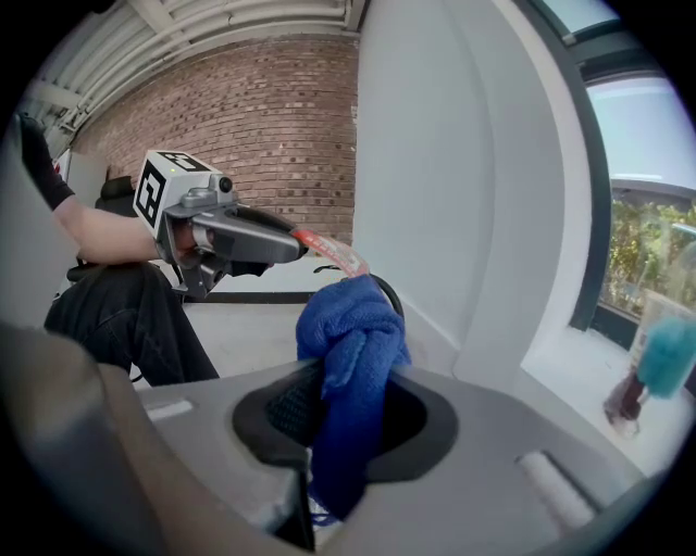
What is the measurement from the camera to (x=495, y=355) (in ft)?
0.517

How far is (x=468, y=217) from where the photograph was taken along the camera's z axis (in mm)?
230

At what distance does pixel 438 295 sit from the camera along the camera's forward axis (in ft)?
1.026

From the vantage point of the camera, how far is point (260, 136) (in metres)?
0.854

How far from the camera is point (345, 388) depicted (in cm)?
7.7

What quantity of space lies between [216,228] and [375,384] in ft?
0.527

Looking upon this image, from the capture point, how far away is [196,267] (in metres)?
0.139

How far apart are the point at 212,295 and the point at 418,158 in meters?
1.477

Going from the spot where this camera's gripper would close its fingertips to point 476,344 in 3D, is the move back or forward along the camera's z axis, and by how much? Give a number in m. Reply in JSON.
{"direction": "forward", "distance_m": 0.084}

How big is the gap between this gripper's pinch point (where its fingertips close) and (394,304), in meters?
0.150

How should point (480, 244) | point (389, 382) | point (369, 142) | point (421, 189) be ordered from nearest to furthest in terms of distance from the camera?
point (389, 382) < point (480, 244) < point (421, 189) < point (369, 142)

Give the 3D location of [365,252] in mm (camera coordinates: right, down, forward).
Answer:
(84, -134, 849)

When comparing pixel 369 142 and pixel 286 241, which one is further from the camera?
pixel 369 142

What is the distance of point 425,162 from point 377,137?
45.5cm

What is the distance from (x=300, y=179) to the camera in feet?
3.274

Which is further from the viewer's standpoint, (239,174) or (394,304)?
(239,174)

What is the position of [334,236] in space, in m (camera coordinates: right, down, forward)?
(-0.111, -0.299, 1.146)

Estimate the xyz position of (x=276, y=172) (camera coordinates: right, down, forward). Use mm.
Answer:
(-499, -725, 954)

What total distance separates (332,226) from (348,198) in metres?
0.232

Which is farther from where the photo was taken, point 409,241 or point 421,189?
point 409,241

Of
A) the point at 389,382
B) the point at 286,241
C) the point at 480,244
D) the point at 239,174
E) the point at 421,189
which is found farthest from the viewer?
the point at 239,174

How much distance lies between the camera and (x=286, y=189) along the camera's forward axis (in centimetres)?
100.0

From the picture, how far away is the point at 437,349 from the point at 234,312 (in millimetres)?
1177

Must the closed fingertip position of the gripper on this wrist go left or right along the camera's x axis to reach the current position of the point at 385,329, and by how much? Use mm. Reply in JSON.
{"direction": "right", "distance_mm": 27}

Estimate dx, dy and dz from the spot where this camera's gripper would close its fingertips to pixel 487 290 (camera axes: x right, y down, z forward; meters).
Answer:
(0.189, -0.037, 0.073)

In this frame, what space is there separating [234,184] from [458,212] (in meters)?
1.322

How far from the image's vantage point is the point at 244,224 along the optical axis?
0.123m
